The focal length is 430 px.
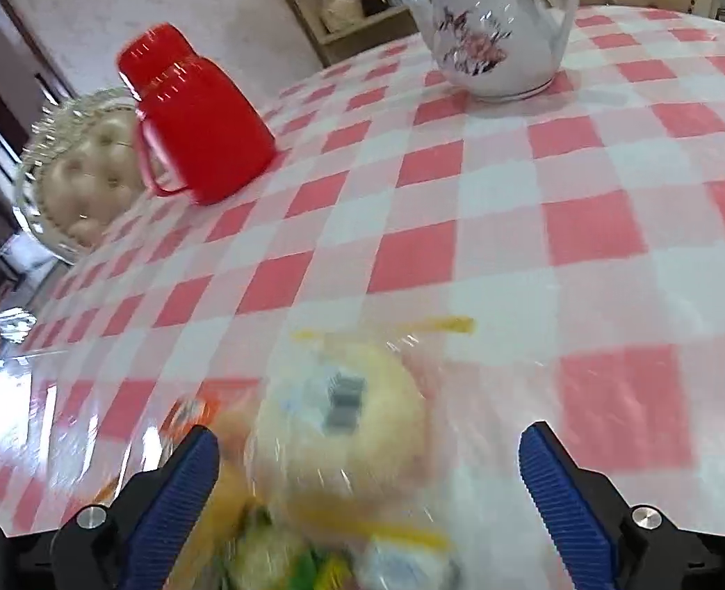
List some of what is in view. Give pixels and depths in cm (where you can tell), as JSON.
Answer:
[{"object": "round pale bun", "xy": [343, 431], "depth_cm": 15.1}, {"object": "orange-edged packet", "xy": [191, 410]}, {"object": "green packet", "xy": [298, 584], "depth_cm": 13.3}, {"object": "round table", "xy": [680, 216], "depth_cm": 18.9}, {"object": "small white packet", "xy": [404, 570], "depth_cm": 12.6}, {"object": "red jug", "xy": [194, 126], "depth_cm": 44.2}]

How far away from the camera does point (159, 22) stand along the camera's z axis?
999 millimetres

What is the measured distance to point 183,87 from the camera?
0.422m

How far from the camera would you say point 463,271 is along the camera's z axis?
0.237m

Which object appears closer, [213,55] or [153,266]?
[153,266]

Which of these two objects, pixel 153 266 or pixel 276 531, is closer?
pixel 276 531

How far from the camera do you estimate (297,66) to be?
1.049 metres

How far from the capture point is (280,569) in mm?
138

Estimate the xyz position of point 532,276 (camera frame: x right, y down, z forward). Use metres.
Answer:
(0.089, -0.010, 0.212)

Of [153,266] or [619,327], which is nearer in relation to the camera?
[619,327]

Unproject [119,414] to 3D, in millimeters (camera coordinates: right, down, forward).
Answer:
(-194, 92, 293)

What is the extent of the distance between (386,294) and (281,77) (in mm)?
1060

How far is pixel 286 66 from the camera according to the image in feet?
3.453

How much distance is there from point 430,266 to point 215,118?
344mm

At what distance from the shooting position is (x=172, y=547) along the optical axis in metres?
0.077

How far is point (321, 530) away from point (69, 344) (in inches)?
18.40

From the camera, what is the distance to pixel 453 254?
0.250 meters

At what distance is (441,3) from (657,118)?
210 millimetres
